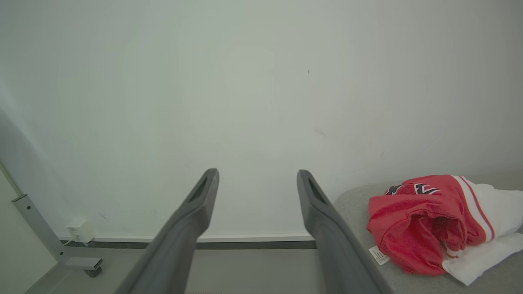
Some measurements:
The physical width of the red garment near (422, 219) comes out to 13.1 cm.
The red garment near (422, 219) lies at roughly 24.1 cm from the camera.
